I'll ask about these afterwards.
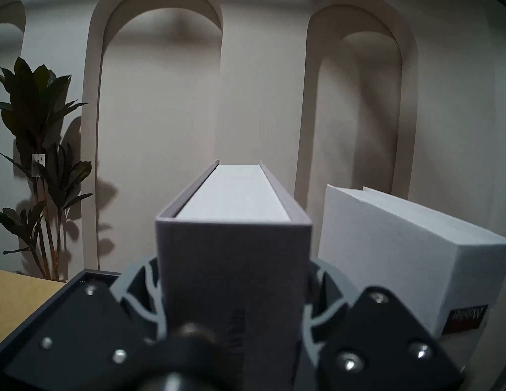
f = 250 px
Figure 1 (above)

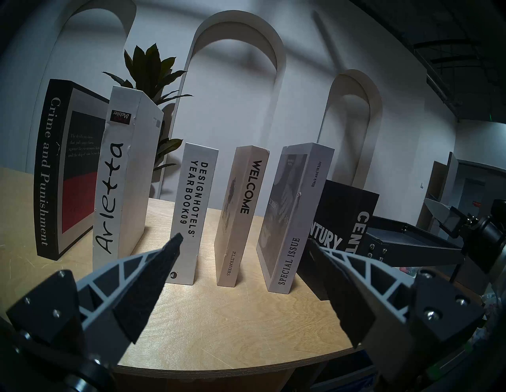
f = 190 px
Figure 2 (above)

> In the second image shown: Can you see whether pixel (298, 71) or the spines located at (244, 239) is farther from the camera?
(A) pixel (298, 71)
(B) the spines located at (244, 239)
A
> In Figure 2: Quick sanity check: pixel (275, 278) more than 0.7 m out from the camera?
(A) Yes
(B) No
B
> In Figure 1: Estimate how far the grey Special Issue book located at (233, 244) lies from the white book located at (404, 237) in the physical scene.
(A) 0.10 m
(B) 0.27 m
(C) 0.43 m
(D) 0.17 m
A
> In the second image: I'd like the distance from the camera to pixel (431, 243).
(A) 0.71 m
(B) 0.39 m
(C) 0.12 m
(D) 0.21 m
A
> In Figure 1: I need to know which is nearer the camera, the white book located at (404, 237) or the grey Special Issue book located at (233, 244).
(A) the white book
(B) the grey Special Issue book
B
